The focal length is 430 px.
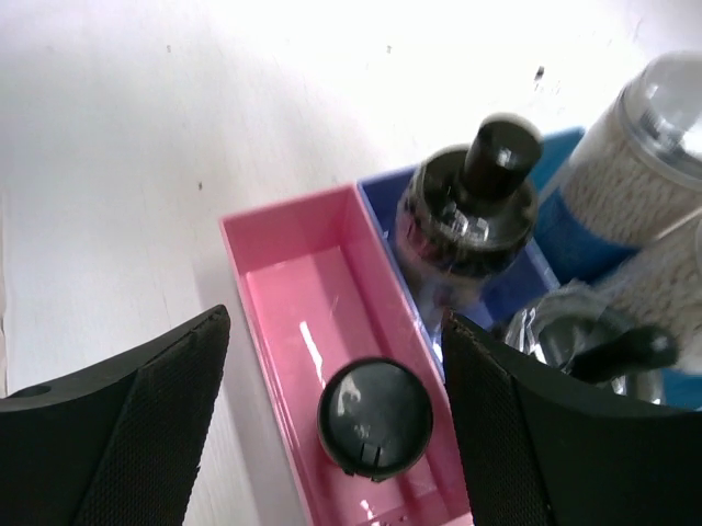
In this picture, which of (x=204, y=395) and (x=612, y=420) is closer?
(x=612, y=420)

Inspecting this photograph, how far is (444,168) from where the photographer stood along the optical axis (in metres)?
0.186

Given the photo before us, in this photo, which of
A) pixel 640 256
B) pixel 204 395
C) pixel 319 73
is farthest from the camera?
pixel 319 73

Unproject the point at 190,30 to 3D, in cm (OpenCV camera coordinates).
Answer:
(-14.1, -21.0, 37.3)

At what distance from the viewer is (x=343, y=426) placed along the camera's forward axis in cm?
15.0

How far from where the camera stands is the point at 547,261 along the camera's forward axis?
0.766ft

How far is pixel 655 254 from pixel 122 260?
0.293 meters

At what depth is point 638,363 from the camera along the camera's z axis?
0.415 ft

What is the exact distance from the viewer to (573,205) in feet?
0.670

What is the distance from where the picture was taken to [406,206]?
0.195m

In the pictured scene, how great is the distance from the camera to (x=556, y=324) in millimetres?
162

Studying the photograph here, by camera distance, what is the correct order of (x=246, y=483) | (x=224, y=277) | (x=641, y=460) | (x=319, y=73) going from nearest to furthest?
(x=641, y=460) → (x=246, y=483) → (x=224, y=277) → (x=319, y=73)

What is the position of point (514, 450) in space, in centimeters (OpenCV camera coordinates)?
(3.1, 3.5, 8.1)

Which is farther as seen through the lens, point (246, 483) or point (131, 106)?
point (131, 106)

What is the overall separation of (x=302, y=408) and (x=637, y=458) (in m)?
0.213

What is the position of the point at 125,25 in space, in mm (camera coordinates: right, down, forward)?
(-196, -212, 369)

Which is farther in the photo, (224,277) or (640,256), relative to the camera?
(224,277)

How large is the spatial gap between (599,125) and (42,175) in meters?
0.346

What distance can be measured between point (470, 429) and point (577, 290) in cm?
8.8

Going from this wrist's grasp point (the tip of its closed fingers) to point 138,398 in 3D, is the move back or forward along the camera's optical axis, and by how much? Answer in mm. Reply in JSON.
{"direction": "back", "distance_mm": 64}

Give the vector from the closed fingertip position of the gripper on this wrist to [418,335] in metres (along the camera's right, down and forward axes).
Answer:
(0.038, 0.014, 0.051)

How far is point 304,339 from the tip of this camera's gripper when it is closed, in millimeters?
119

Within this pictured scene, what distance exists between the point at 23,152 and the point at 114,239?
10.5 centimetres

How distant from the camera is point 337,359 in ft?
0.851

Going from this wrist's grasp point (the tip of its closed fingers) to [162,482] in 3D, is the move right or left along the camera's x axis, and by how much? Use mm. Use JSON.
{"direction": "left", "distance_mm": 37}

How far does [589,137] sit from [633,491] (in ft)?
0.590

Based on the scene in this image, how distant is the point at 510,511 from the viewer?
84 millimetres
